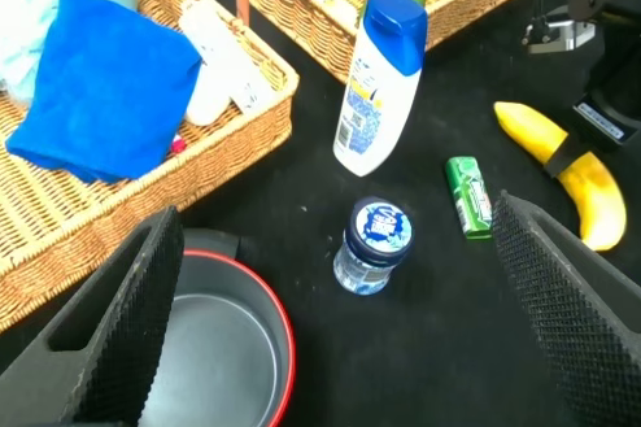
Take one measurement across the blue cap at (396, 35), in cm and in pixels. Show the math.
True span ≈ 3.9 cm
Opposite edges: (369, 35), (426, 35)
Span in the image = 426 − 369 = 57 px
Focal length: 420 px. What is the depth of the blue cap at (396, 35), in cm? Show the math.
Depth = focal length × true span ÷ span in the image = 420 × 3.9 ÷ 57 = 28.7 cm
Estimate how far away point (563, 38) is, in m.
0.342
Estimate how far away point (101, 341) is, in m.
0.081
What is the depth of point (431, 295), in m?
0.359
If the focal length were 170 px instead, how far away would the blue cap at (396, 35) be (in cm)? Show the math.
Depth = focal length × true span ÷ span in the image = 170 × 3.9 ÷ 57 = 11.6 cm
